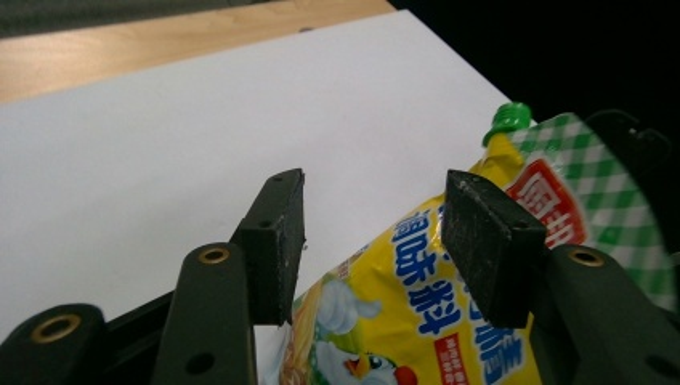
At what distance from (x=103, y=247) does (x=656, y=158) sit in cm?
41.3

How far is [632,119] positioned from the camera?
0.869 feet

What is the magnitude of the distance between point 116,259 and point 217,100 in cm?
16.8

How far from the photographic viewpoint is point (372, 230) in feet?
1.03

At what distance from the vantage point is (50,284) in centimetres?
19.7

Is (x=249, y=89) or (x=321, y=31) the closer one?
(x=249, y=89)

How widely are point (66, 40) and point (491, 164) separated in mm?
379

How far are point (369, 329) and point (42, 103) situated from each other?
0.28m

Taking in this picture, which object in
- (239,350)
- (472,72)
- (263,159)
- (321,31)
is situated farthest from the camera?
(472,72)

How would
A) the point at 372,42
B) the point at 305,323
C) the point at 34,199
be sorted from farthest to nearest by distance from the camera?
the point at 372,42, the point at 34,199, the point at 305,323

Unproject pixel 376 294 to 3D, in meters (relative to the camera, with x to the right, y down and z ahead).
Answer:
(0.017, 0.048, 0.164)

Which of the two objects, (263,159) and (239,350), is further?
(263,159)

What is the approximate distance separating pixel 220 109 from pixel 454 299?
264mm

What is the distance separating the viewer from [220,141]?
0.981 feet

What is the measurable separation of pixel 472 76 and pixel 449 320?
51.3cm

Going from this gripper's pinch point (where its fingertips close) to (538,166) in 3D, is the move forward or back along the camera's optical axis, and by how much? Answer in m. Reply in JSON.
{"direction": "forward", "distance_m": 0.022}

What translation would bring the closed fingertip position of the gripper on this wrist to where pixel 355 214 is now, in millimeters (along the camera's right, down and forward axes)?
(4, 17, 204)

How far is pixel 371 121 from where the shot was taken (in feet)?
1.31

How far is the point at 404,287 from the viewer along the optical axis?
0.16 meters

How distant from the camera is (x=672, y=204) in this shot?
1.08m

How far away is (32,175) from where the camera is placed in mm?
226

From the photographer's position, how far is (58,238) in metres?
0.21

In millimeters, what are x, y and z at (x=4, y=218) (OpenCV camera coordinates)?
(-201, 16, 207)

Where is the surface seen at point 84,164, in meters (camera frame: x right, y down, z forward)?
(-0.180, -0.020, 0.242)

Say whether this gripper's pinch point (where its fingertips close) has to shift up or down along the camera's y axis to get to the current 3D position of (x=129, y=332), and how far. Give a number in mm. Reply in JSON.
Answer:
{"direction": "down", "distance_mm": 24}

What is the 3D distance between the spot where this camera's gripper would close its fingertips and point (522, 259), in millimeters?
49

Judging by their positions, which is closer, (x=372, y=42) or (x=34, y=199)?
(x=34, y=199)
